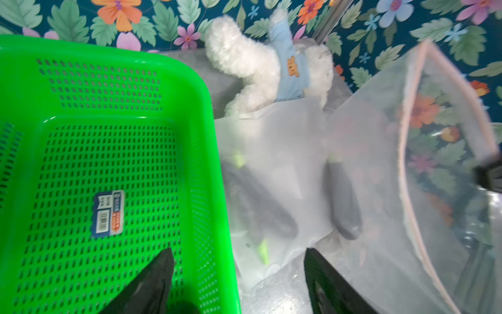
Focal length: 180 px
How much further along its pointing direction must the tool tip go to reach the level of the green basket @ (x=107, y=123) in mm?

around 213 mm

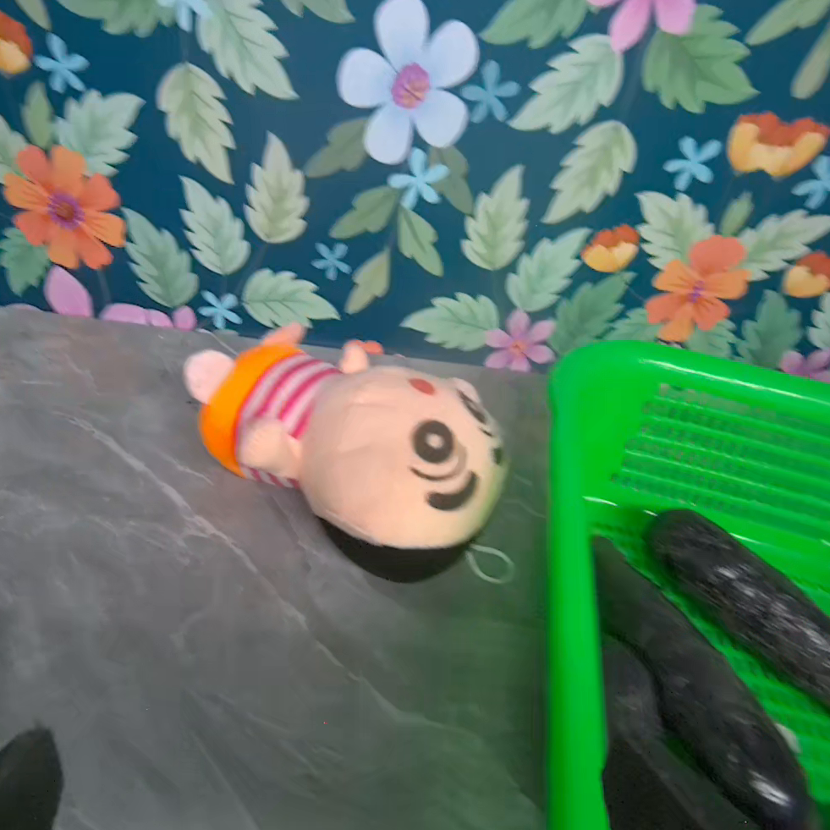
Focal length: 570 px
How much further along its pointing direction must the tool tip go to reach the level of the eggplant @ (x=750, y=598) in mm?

around 162 mm

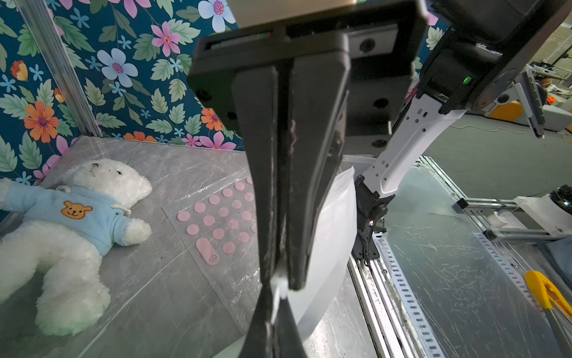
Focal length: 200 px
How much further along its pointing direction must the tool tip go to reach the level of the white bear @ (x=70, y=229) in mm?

around 193 mm

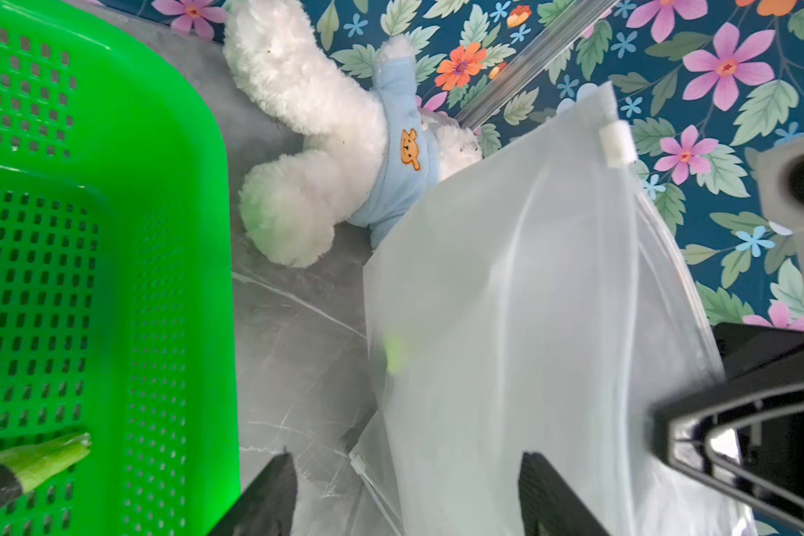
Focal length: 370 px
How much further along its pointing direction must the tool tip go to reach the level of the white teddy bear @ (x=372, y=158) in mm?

around 276 mm

